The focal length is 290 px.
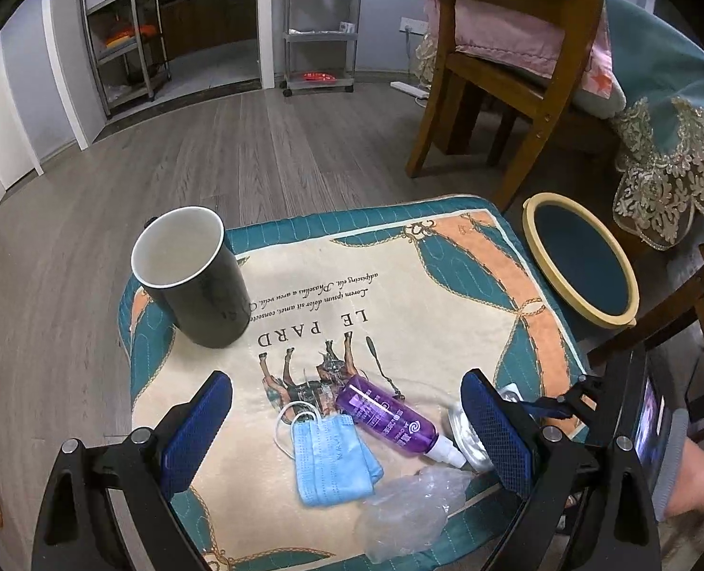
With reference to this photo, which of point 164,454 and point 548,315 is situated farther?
point 548,315

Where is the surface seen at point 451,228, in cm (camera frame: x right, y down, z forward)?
(13.3, -7.7, 37.1)

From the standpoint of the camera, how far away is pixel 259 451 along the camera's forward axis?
21.1 centimetres

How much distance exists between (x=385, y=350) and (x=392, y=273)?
92 millimetres

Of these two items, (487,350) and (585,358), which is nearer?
(487,350)

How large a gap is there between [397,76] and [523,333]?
65.21 inches

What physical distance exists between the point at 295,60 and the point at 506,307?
1.504m

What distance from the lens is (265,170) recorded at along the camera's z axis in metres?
0.799

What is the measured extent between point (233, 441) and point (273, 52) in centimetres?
158.2

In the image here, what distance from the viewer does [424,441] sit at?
0.678ft

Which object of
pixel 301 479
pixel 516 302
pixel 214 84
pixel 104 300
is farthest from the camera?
pixel 214 84

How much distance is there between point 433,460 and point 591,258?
1.639 feet

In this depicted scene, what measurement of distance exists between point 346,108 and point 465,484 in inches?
51.37

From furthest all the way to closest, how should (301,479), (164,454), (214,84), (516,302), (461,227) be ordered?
(214,84) → (461,227) → (516,302) → (301,479) → (164,454)

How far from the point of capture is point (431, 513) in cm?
17.3

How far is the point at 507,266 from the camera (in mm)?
345

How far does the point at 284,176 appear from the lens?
78.3 centimetres

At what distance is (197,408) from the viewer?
0.081 meters

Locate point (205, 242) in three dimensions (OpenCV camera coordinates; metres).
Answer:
(-0.119, -0.036, 0.215)

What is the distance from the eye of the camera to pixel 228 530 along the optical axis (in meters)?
0.165

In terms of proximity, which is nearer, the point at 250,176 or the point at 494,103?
the point at 250,176

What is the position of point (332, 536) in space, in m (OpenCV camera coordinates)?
(-0.015, 0.205, 0.172)

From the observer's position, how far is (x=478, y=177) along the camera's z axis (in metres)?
0.874
